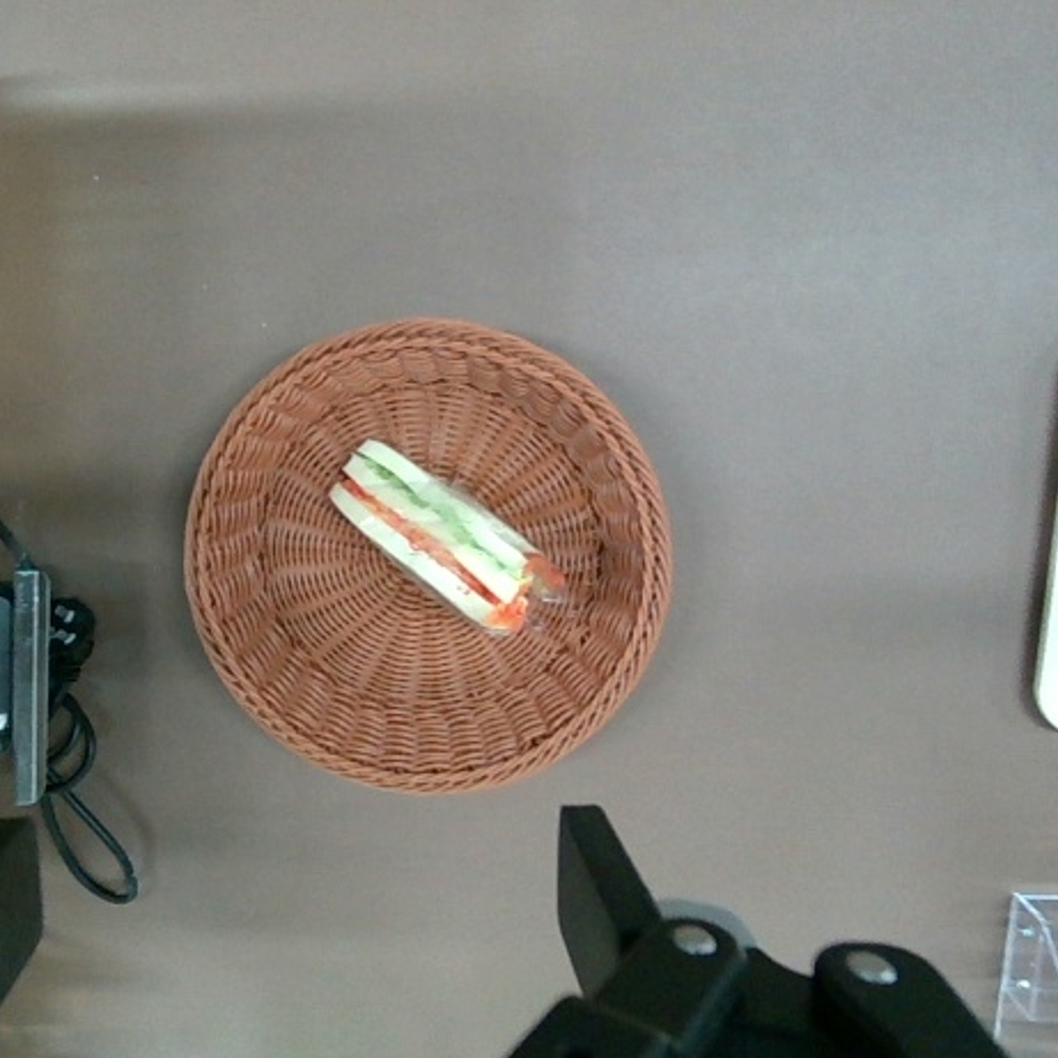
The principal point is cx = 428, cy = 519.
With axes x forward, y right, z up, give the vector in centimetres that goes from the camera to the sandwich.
(48.8, 0.6, -0.8)
